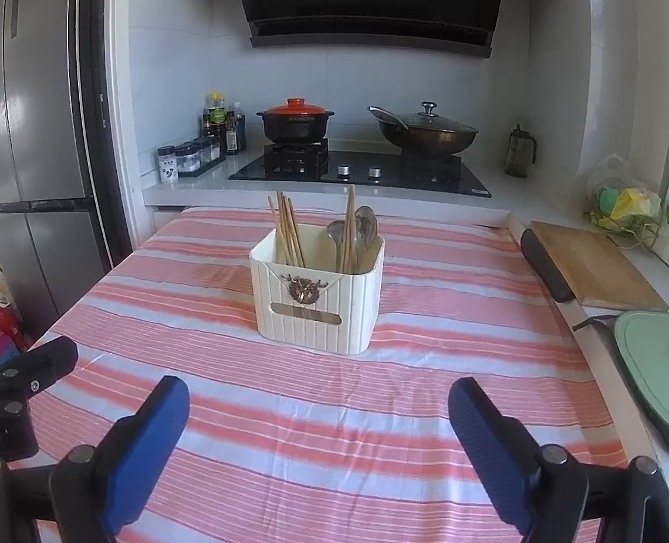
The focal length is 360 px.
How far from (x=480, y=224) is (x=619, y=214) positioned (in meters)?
0.38

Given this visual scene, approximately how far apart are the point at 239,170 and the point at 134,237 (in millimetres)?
383

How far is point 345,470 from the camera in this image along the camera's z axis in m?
0.32

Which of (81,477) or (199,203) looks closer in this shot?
(81,477)

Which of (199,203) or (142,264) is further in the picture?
(199,203)

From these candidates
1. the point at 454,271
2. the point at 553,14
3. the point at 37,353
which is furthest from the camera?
the point at 553,14

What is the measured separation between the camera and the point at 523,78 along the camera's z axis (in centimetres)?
111.9

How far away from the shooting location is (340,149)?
4.483ft

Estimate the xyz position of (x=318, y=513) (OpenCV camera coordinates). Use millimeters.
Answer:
(-12, 222, 277)

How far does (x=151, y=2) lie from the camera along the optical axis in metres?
0.75

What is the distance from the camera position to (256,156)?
1.26m

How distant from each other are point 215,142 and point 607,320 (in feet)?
4.04

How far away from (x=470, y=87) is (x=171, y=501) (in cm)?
146.8

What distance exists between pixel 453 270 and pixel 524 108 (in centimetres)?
96.2

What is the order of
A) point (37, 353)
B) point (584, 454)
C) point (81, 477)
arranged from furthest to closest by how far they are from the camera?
point (584, 454) > point (37, 353) > point (81, 477)

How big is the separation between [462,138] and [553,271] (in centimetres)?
55.7

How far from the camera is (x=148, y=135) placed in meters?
0.92

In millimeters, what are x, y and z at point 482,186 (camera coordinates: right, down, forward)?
(437, -250, 982)

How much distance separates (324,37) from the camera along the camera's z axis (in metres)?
1.09

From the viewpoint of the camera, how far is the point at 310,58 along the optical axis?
121.7 centimetres

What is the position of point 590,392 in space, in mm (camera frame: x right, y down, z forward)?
(358, 165, 387)

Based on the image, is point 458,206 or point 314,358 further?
point 458,206

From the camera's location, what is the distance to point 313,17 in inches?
40.45
